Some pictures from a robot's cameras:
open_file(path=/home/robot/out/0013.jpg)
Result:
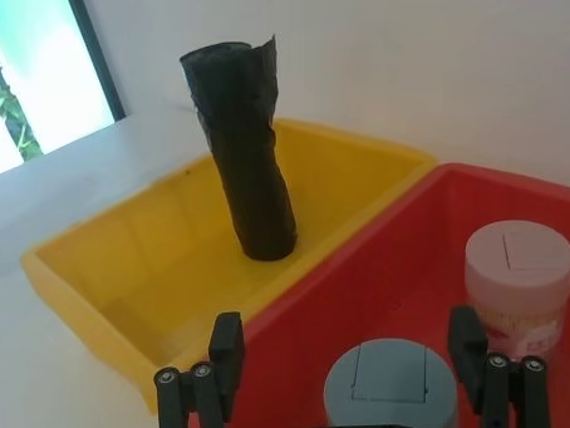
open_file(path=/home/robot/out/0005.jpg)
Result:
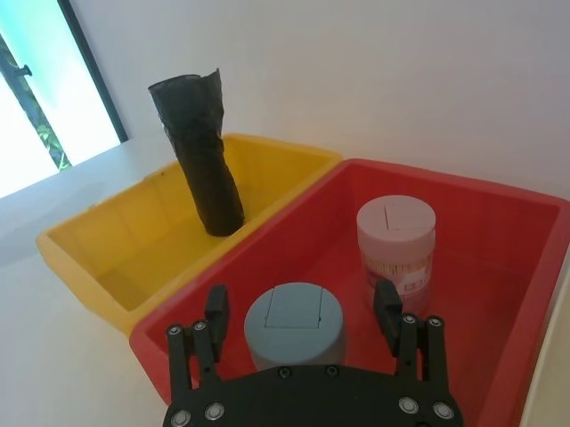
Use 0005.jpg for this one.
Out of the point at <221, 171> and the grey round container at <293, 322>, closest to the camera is the grey round container at <293, 322>.
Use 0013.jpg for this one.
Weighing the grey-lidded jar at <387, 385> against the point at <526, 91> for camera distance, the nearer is the grey-lidded jar at <387, 385>.
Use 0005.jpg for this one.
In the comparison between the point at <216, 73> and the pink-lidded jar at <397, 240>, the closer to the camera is the pink-lidded jar at <397, 240>.
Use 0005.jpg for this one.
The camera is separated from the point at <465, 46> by 11.6 in.
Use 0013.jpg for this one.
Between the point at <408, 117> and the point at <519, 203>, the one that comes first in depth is the point at <519, 203>.
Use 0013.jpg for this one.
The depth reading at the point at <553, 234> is 9.3 in.
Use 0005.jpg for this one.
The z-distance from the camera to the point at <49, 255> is 11.1 in.
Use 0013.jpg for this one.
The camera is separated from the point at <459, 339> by 6.2 in.
